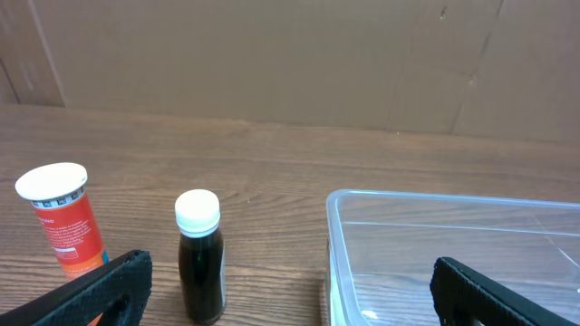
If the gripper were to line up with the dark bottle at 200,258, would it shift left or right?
The dark bottle at 200,258? left.
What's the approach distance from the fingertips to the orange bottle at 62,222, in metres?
0.072 metres or so.
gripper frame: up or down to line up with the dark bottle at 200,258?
You'd move down.
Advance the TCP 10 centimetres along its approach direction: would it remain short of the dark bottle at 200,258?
no
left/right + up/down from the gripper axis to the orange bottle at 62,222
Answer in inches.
Shift 5.4 inches left and 1.5 inches down.
